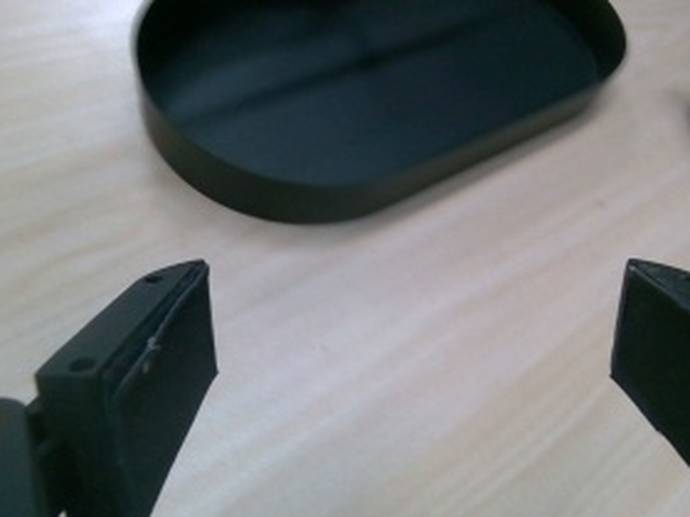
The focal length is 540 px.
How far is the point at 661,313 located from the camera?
8.2cm

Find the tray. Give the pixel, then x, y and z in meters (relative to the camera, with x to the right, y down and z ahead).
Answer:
(333,195), at (-0.004, -0.026, 0.218)

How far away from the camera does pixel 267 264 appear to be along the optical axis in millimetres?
222

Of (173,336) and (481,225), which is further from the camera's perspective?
(481,225)

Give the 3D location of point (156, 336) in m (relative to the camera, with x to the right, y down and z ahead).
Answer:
(-0.027, 0.011, 0.076)

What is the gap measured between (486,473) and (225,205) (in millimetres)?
149

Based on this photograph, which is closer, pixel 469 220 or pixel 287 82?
pixel 469 220

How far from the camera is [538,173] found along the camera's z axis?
28.2 centimetres

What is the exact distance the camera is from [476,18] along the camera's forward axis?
339 millimetres

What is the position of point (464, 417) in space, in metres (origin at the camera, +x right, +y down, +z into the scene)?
(0.046, 0.061, 0.205)

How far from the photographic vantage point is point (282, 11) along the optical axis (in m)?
0.304

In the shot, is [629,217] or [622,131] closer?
[629,217]

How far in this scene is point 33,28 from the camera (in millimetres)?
264

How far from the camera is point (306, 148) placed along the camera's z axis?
0.845ft

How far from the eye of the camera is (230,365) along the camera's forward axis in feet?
0.648

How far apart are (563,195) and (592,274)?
4.7 cm

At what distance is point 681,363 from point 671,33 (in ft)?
1.360

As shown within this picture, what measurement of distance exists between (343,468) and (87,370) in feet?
0.458
